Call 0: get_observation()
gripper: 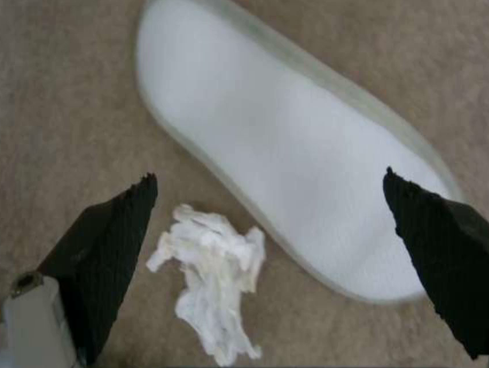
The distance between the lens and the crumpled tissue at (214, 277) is 0.23 metres.
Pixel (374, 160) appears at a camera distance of 0.21 metres.
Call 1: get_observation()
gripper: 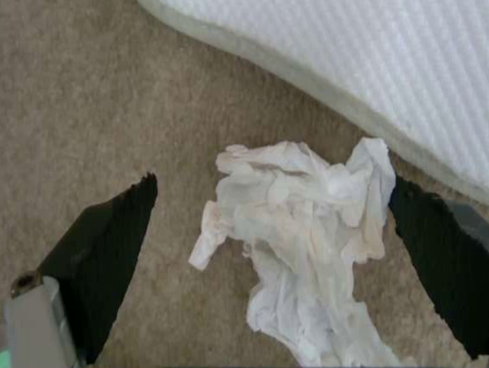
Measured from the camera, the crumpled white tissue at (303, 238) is 0.13 metres away.
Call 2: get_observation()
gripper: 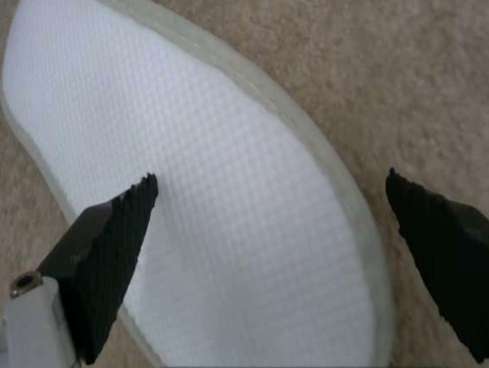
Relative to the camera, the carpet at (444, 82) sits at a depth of 0.12 metres.
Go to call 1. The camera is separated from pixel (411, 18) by 0.10 metres.
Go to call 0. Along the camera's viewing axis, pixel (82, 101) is 0.23 metres out.
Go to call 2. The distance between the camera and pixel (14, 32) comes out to 0.19 metres.
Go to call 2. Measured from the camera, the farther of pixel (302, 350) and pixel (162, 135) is pixel (162, 135).
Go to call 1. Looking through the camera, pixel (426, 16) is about 0.10 metres away.
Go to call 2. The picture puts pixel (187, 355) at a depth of 0.14 metres.
